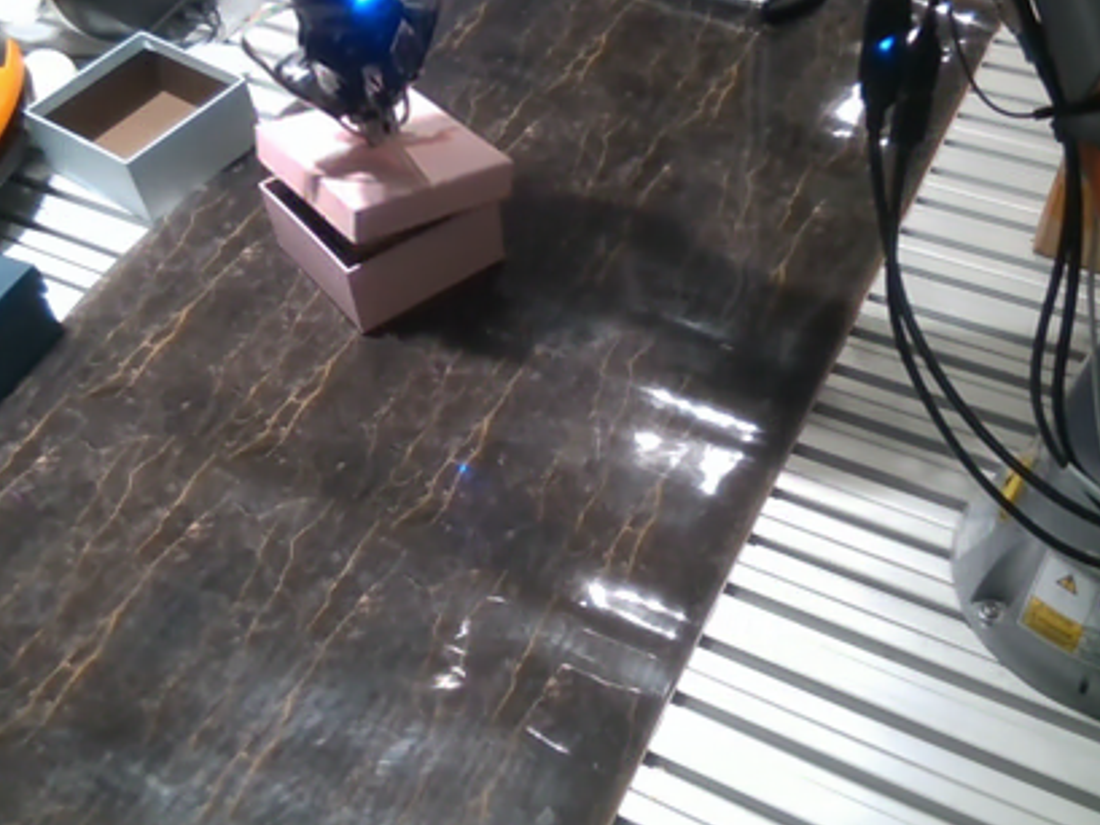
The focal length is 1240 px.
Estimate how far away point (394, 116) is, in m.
0.985
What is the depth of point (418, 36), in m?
0.946
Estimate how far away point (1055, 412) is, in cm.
70.4
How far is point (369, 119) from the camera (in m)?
0.972
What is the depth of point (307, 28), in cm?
88.6
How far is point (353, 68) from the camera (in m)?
0.922
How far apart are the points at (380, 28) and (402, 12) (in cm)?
2.1
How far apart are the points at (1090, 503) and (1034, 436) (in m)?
0.058
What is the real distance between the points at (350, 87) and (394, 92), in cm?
4.2
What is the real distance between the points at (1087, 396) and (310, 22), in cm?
57.4
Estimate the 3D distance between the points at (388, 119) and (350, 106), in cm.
4.1
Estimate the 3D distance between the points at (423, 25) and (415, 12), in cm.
1.1
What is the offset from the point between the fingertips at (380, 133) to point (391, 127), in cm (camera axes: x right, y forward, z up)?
1.0, -0.8, 0.3
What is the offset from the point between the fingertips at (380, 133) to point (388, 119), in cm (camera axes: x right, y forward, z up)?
0.9, -1.4, 0.8
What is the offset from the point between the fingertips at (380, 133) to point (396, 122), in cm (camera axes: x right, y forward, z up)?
1.5, -1.3, 0.6
